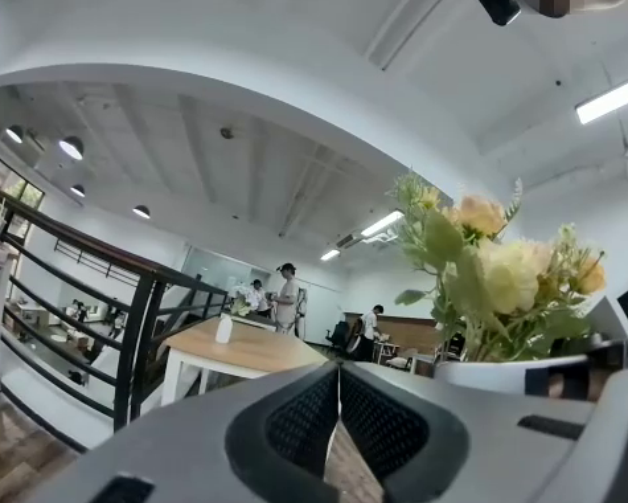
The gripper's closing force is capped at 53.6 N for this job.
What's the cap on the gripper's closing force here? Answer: 53.6 N
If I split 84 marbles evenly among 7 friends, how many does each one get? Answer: 12 marbles each
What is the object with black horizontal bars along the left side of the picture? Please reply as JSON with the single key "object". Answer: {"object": "railing"}
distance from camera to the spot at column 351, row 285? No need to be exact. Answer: 6.7 metres
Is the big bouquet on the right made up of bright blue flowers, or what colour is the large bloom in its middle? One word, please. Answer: Yellow
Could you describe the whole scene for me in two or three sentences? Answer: This is a bright, white-walled indoor space with a high ceiling, seen through a wide, distorted lens. A few people are standing in the background beyond a wooden-topped table, and a bunch of flowers sits close to the camera on the right. A dark railing on the left overlooks a lower area, and gripper jaws poke into the bottom of the view.
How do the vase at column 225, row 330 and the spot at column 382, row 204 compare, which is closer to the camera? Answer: the vase at column 225, row 330
